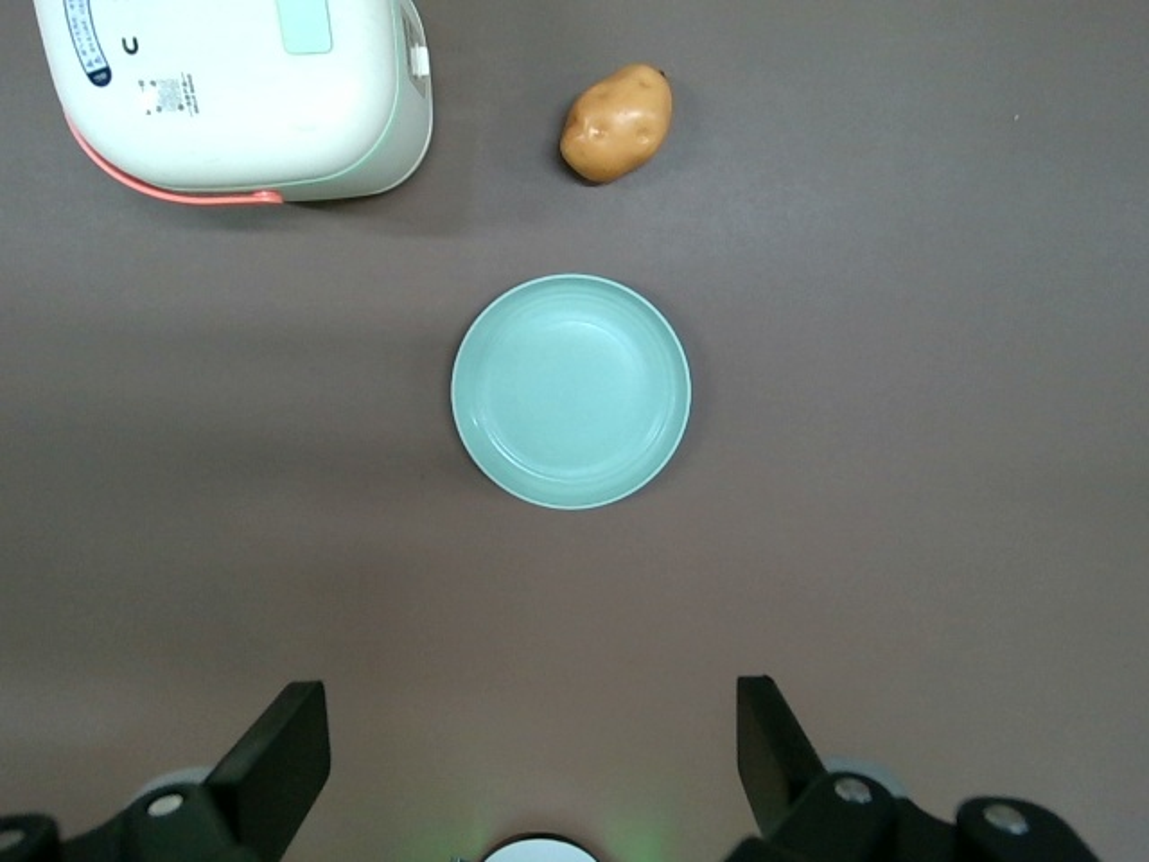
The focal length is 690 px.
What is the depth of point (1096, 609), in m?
0.655
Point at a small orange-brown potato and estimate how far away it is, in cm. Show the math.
Position in the image: (616, 130)
Edges: (562, 156), (671, 93)
Size in the image = sqrt((671 - 562)^2 + (156 - 93)^2) = 126 px
Physical size ≈ 9.0 cm
Distance from the camera = focal length * physical size / size in the image = 690 * 9.0 / 126 = 49.3 cm
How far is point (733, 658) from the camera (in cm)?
66.2
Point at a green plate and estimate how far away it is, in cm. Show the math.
Position in the image: (571, 376)
Edges: (453, 392), (690, 392)
Size in the image = 690 - 453 = 237 px
Physical size ≈ 19.9 cm
Distance from the camera = focal length * physical size / size in the image = 690 * 19.9 / 237 = 57.9 cm
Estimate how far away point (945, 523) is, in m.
0.632
